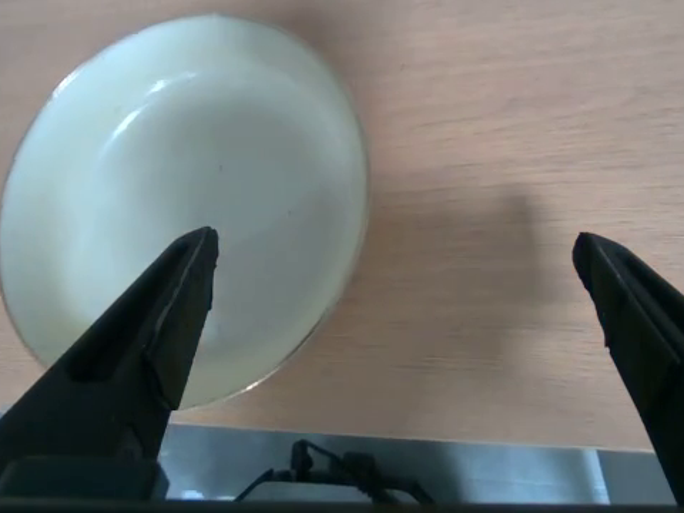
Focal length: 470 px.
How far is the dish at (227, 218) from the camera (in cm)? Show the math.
Actual size ~ 13.5 cm
Endpoints: (17, 152), (357, 259)
Apparent size = sqrt((357 - 17)**2 + (259 - 152)**2) = 356 px
Depth = focal length * actual size / apparent size = 470 * 13.5 / 356 = 17.8 cm
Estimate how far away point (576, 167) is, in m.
0.164
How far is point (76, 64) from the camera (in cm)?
22.6
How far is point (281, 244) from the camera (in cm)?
17.7
